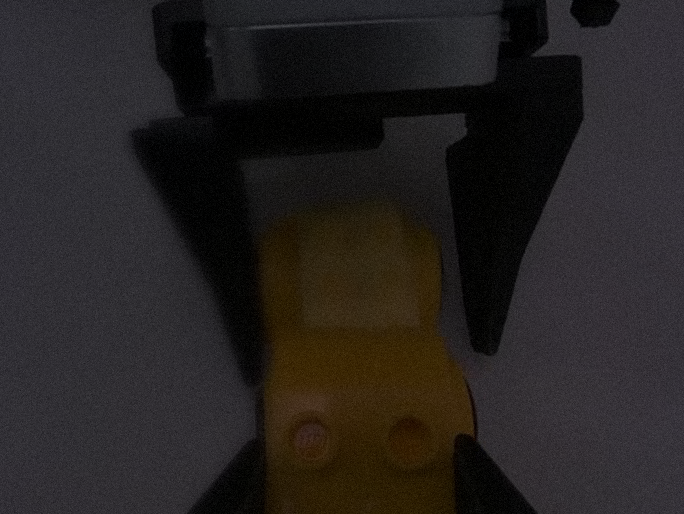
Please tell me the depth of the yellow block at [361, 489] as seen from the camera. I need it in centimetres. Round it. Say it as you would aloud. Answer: eight centimetres
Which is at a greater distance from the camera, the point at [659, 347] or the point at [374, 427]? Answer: the point at [659, 347]
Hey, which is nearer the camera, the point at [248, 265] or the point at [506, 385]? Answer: the point at [248, 265]
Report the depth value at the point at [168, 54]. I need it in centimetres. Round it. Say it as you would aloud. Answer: thirteen centimetres
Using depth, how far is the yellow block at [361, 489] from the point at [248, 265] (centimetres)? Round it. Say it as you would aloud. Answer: eight centimetres
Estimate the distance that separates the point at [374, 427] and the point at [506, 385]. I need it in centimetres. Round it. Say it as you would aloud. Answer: ten centimetres
